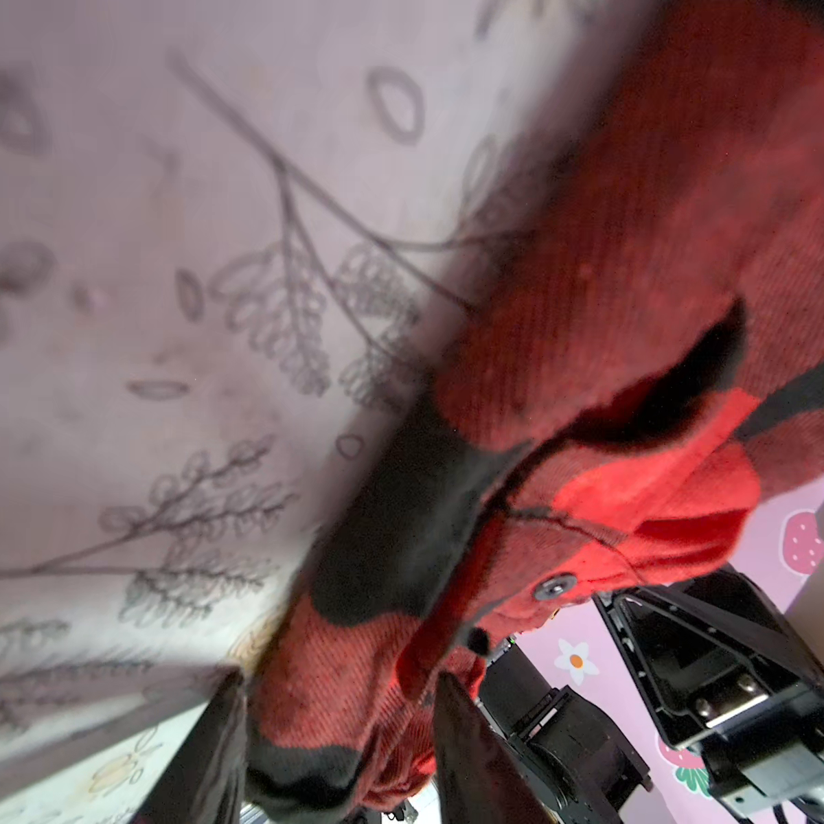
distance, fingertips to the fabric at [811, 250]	98 millimetres
